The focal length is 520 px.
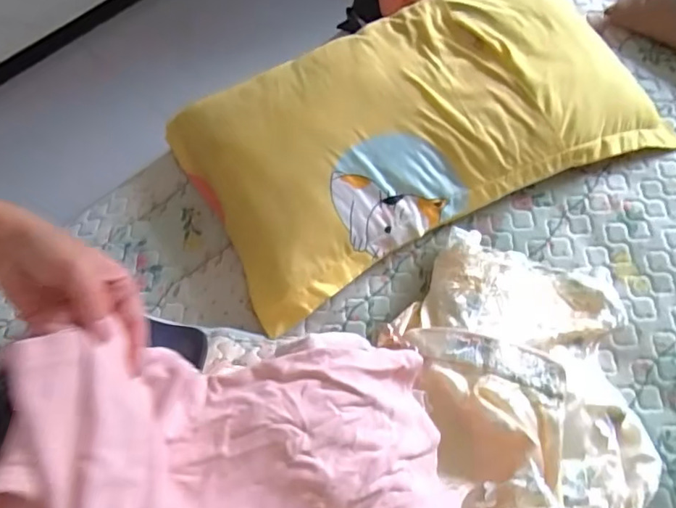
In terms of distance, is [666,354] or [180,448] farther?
[666,354]

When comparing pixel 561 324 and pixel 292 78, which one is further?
pixel 292 78

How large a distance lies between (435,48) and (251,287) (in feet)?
1.493

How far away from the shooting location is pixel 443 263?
2.309 feet

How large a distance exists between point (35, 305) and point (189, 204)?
0.430 meters

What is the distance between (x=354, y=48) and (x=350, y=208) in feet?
0.886

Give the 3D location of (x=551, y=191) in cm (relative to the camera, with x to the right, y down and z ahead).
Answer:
(32.6, -9.7, 80.8)

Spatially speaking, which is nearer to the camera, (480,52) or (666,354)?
(666,354)

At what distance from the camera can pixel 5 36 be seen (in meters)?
1.595

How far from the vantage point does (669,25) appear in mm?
915

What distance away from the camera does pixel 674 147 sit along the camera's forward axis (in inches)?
33.03

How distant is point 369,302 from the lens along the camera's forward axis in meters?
0.729

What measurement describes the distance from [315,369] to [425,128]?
16.20 inches

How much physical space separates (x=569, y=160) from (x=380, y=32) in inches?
13.74

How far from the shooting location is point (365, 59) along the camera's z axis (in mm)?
779

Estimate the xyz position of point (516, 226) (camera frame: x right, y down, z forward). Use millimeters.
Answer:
(265, -42, 786)

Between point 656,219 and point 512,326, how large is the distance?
34.4 cm

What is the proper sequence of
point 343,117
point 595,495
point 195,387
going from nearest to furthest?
point 195,387
point 595,495
point 343,117

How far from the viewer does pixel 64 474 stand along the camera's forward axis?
11.96 inches

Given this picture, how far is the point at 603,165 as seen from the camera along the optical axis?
828 millimetres

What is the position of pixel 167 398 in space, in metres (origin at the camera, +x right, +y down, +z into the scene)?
(-0.131, 0.110, 0.399)

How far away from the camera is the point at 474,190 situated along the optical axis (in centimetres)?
75.3

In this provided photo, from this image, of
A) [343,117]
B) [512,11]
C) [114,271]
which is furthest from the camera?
[512,11]
